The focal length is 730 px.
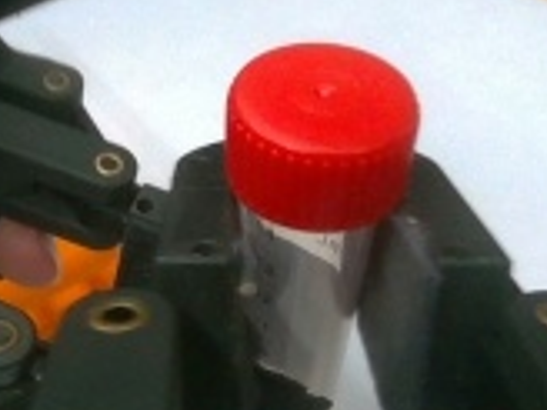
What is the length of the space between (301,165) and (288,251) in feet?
0.047

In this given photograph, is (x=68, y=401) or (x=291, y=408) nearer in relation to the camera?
(x=68, y=401)

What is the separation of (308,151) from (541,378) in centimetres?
2.9

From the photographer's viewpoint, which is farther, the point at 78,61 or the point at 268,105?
the point at 78,61

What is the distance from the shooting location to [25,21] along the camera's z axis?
48.5 cm

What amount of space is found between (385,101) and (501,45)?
1.196ft

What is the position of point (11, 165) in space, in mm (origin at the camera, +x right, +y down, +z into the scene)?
(-46, -7, 123)

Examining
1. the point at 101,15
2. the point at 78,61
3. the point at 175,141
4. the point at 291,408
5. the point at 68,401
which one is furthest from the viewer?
the point at 101,15

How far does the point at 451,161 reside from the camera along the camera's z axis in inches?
13.80

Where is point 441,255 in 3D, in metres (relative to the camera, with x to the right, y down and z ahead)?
(0.017, 0.005, 0.075)

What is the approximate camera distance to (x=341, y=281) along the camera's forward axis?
3.42 inches

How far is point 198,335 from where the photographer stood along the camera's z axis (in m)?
0.076

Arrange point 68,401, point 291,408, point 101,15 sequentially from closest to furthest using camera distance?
point 68,401, point 291,408, point 101,15

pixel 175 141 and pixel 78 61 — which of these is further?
pixel 78 61

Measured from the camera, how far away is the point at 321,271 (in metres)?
0.084

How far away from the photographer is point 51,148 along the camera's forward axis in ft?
0.405

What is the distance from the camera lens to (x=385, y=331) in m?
0.089

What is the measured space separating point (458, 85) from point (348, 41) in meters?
0.074

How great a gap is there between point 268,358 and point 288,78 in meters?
0.041

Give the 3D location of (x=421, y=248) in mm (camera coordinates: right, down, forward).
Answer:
(15, 4, 77)

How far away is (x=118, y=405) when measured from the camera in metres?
0.058

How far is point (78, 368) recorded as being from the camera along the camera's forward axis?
62mm

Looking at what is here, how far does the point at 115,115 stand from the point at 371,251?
0.335 m
